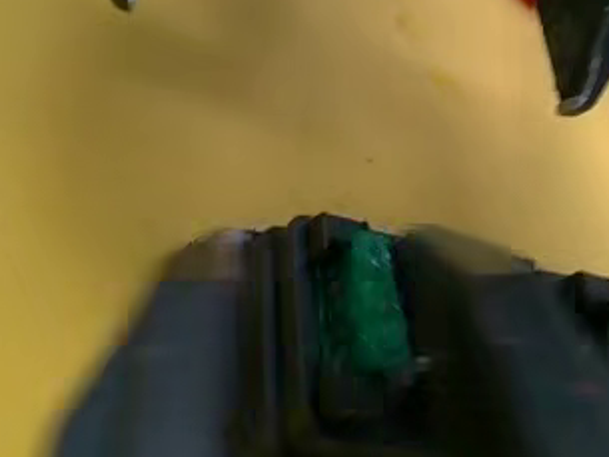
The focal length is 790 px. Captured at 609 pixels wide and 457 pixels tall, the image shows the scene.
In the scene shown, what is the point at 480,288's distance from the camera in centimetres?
8.4

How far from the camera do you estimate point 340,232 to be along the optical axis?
0.358ft

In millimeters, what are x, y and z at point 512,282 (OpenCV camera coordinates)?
(22, 6, 85)

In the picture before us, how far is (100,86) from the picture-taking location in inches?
5.55

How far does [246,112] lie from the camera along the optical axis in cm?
15.4

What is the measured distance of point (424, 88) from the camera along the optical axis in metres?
0.184

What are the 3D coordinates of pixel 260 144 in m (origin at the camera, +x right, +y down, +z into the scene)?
(-0.008, -0.016, 0.151)

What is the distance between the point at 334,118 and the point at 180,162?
3.9 cm

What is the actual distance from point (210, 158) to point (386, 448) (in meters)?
0.064

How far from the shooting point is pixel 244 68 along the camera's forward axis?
16.1 centimetres

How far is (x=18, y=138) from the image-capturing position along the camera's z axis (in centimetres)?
12.7

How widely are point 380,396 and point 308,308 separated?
14 millimetres

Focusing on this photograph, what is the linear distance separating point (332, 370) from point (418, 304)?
14 millimetres

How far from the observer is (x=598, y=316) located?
0.131 m

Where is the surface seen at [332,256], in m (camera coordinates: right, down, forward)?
(0.004, 0.004, 0.107)

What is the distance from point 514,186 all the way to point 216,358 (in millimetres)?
122

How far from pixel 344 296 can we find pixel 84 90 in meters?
0.065

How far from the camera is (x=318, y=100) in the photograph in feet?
0.543
